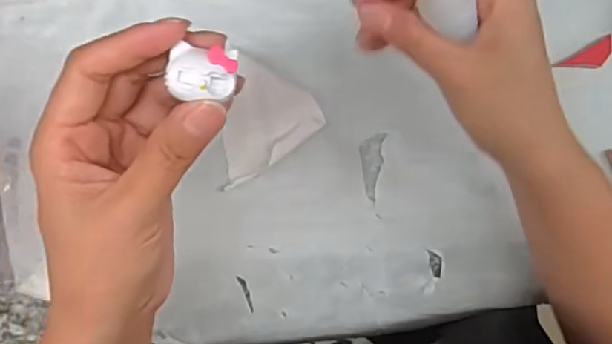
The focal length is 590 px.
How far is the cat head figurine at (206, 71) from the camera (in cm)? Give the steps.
Opposite edges: (164, 71), (238, 71)
Physical span: about 2.7 cm
Span in pixels = 238 - 164 = 74 px
Distance from the camera = focal length * physical span / span in pixels = 590 * 2.7 / 74 = 21.5 cm
